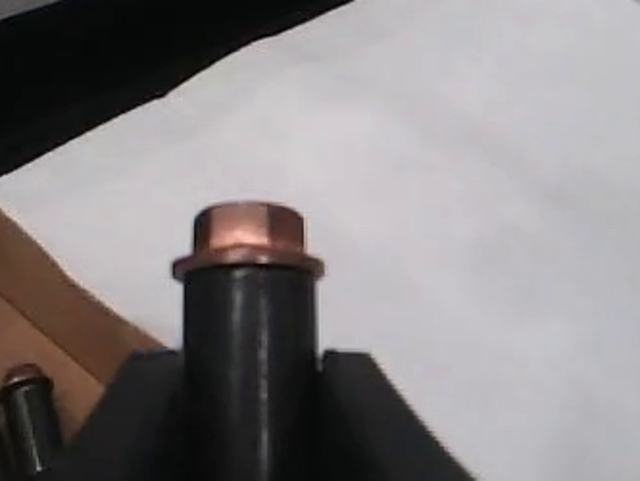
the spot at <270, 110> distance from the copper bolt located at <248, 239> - 0.396 m
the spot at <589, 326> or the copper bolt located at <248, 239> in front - The copper bolt located at <248, 239>
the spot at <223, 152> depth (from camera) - 0.473 m
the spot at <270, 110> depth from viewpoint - 0.507 m
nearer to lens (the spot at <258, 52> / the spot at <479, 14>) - The spot at <258, 52>
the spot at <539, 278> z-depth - 0.458 m
